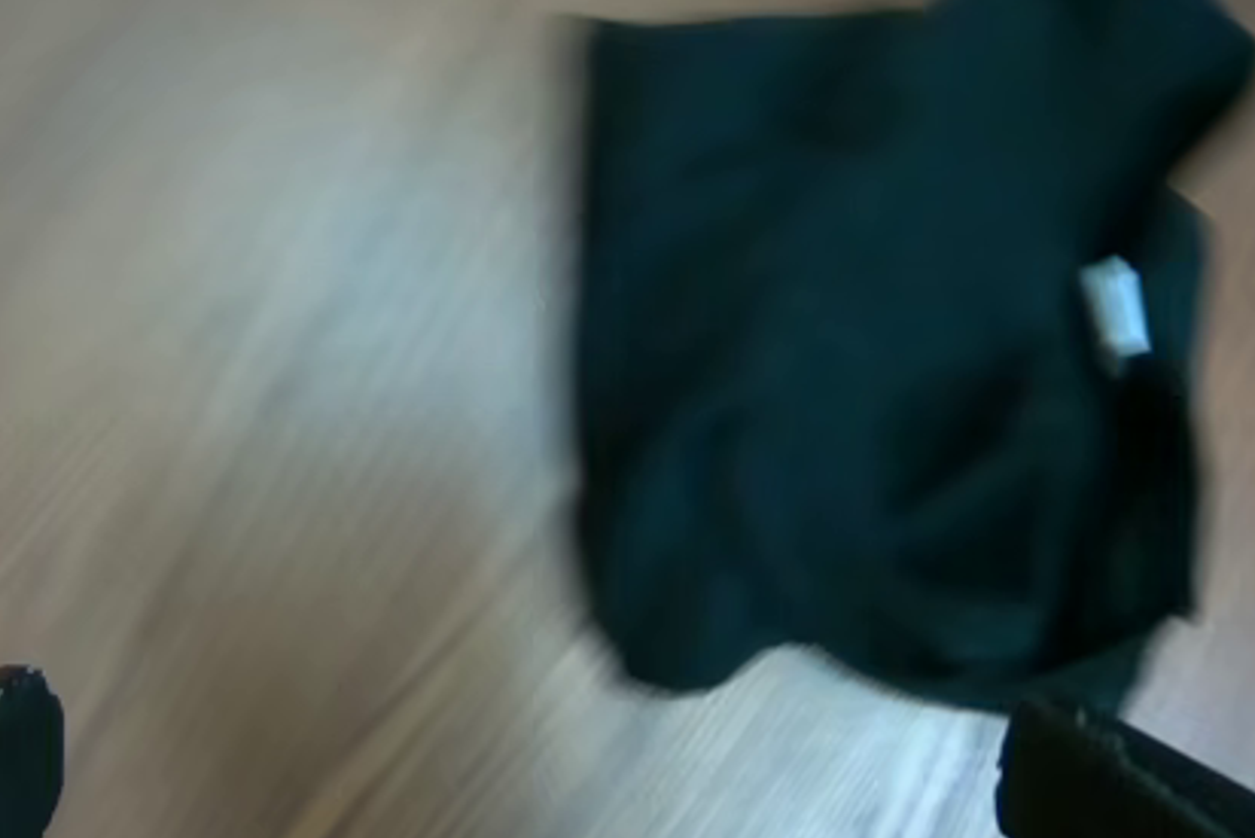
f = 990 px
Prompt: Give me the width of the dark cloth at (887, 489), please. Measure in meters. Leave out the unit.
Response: 0.206

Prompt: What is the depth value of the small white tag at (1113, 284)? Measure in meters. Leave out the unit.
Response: 0.327

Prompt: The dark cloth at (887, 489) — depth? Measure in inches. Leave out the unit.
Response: 12.6

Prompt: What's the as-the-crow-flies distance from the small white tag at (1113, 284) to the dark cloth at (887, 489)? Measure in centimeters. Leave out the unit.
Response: 10.3

